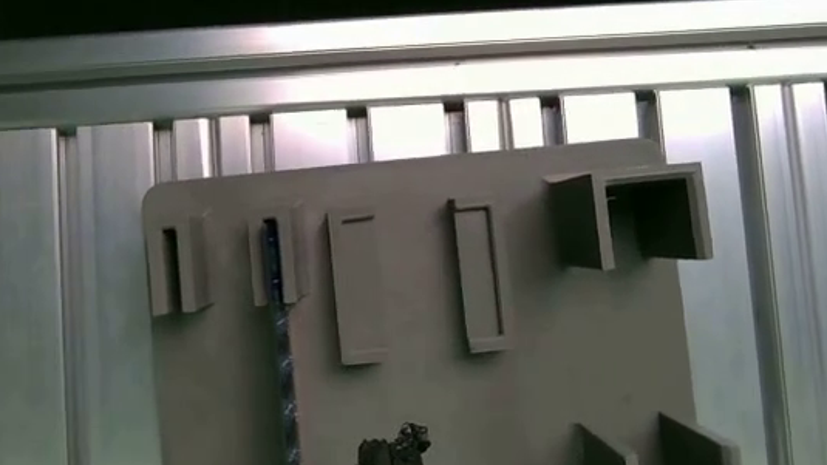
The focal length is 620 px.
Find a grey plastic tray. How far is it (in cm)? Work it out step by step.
Location: (445, 312)
Edge pixels: (157, 391), (685, 345)
Size in pixels = √((685 − 157)² + (391 − 345)²) = 530 px
Real size ≈ 20.6 cm
Depth = focal length × real size / size in pixels = 620 × 20.6 / 530 = 24.1 cm
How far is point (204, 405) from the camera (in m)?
0.235
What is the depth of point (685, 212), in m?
0.207
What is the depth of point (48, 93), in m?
0.245
